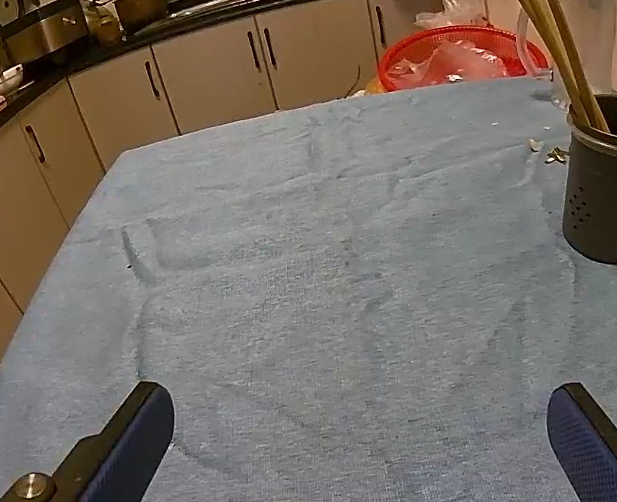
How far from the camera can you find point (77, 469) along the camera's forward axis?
7.5cm

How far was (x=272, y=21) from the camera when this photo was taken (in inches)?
54.61

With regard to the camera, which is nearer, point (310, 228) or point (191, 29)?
point (310, 228)

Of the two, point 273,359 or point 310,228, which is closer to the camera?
point 273,359

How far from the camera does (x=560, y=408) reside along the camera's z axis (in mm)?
98

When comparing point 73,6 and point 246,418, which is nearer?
point 246,418

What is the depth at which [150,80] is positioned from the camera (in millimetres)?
1493

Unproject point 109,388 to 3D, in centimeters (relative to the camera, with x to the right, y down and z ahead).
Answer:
(-13.8, 9.2, 29.1)

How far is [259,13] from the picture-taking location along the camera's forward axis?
1371 mm

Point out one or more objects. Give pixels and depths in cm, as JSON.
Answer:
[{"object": "tabletop", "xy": [326, 282], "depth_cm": 33.3}]

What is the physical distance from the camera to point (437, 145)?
18.23 inches

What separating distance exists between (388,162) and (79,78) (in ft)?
4.786

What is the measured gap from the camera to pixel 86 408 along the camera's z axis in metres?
0.280

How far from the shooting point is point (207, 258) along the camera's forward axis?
15.21 inches

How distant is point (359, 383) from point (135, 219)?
1.040 feet

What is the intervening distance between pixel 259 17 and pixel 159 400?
150.2 centimetres

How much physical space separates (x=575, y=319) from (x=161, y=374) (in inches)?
10.57

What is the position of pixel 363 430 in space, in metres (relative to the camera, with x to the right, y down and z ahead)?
(0.028, 0.094, 0.234)
